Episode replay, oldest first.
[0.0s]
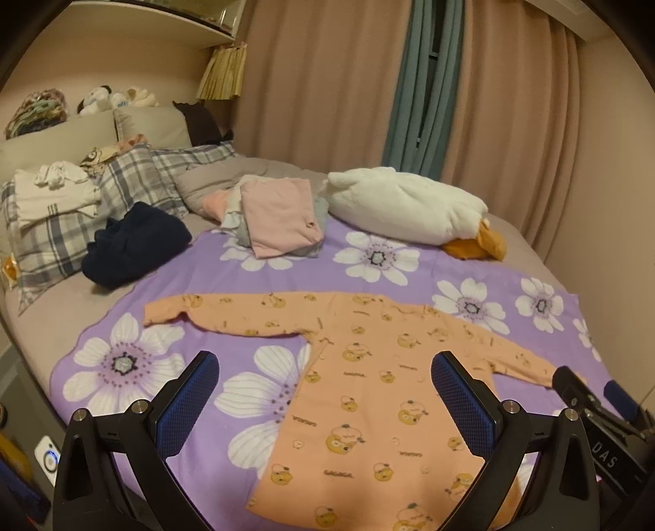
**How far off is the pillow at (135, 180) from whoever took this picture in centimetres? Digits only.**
60.0

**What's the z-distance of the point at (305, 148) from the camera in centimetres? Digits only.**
137.6

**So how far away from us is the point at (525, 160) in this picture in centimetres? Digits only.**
100.3

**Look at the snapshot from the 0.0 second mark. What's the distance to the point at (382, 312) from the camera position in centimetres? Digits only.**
50.3

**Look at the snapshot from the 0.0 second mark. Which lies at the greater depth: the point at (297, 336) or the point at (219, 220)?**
point at (219, 220)

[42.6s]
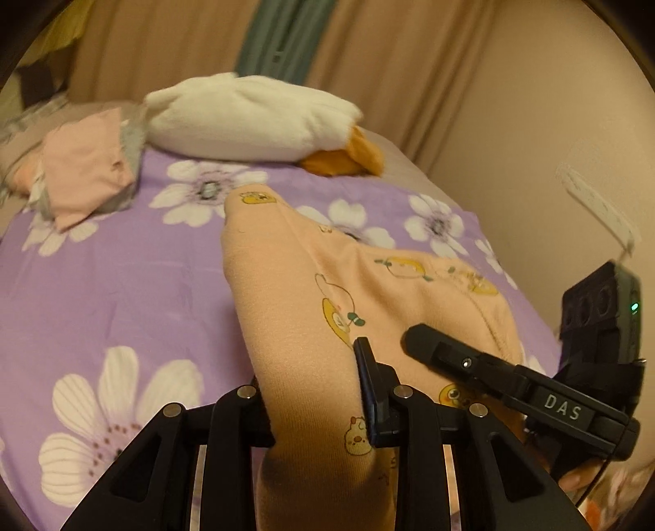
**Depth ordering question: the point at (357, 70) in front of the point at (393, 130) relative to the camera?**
Yes

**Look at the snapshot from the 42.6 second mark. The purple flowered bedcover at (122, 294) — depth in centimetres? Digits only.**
23.5

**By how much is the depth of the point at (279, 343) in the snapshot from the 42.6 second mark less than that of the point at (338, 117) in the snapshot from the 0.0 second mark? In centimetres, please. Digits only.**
115.6

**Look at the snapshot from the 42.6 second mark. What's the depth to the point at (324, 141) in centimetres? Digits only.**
47.0

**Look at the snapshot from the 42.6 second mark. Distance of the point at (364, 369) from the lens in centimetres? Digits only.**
8.9

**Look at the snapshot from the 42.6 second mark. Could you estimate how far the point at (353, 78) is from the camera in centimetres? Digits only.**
94.6

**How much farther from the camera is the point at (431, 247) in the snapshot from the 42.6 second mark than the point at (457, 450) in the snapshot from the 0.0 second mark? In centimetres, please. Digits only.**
32.5

